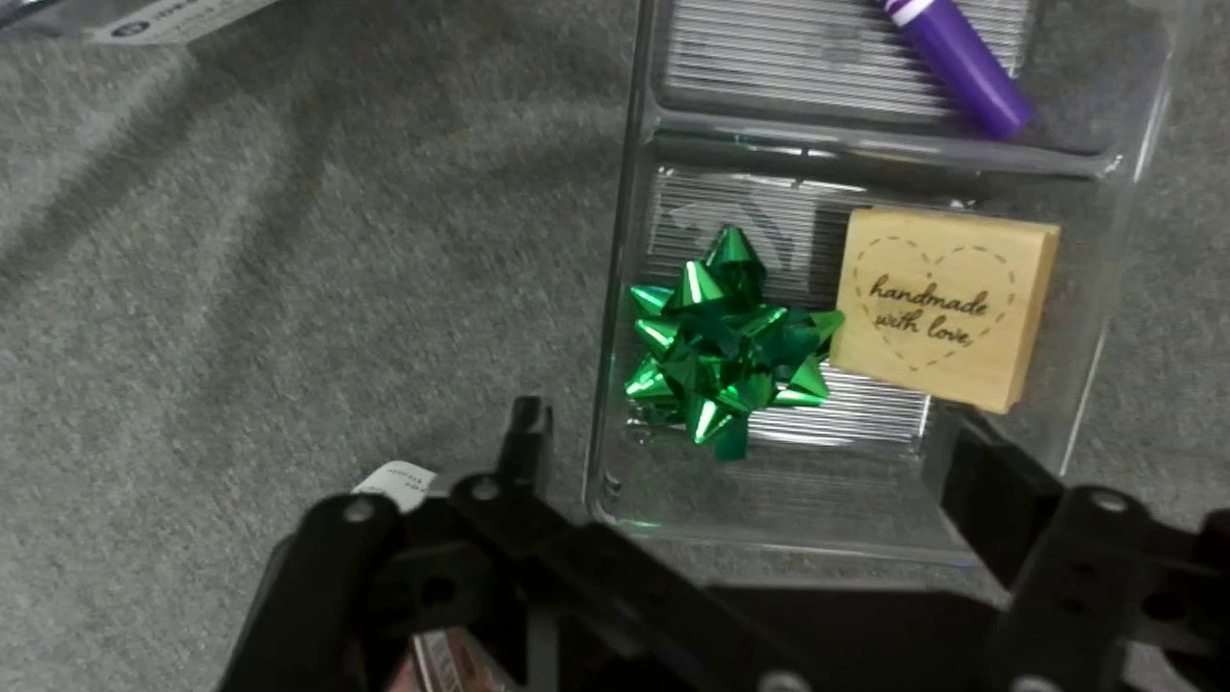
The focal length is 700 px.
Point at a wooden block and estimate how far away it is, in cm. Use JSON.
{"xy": [946, 272], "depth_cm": 19.5}
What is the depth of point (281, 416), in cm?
25.0
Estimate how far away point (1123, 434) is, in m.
0.253
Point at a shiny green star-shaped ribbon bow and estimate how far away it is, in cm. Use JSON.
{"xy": [736, 347], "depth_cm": 21.6}
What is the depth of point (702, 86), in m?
0.223
